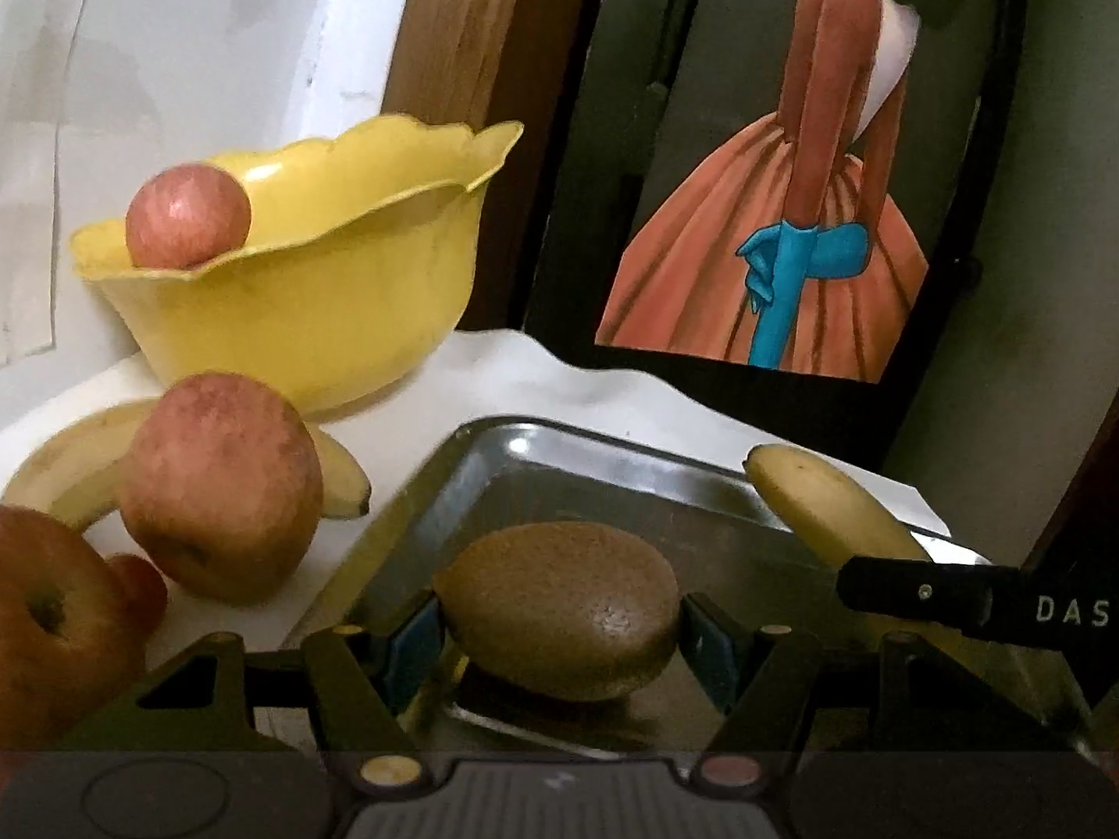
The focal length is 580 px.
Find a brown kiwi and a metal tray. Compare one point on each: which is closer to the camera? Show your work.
Brown kiwi: at (571, 609), depth ≈ 13.4 cm
Metal tray: at (501, 472), depth ≈ 25.4 cm
Comparison: 13.4 < 25.4
Closer to the camera: brown kiwi
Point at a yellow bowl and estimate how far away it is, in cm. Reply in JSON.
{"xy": [350, 279], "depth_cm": 18.1}
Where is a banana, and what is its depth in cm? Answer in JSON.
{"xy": [72, 479], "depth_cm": 14.4}
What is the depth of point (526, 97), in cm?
40.7
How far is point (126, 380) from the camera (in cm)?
23.5
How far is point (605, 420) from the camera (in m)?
0.320
